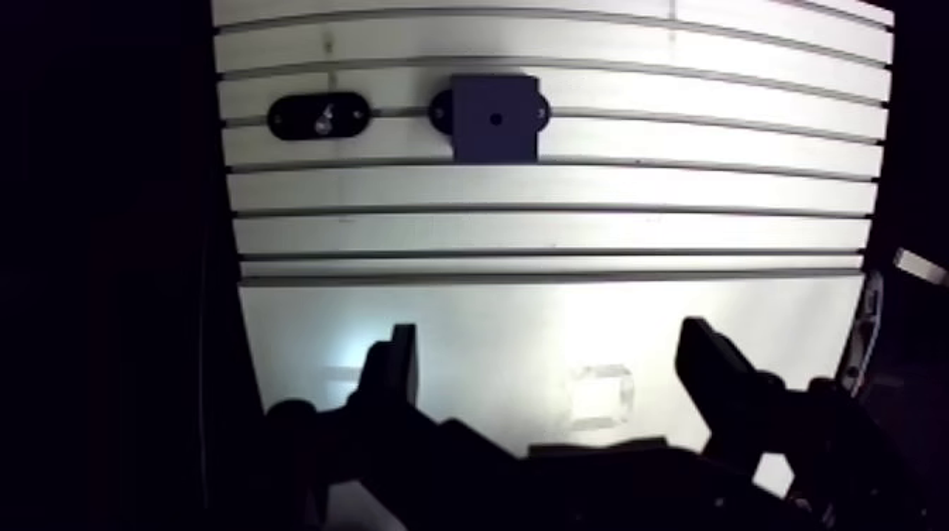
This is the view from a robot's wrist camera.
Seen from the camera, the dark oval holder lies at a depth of 0.500 m.
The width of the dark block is 0.074 m.
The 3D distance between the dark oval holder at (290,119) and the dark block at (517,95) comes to 0.222 m.
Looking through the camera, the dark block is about 0.445 m away.
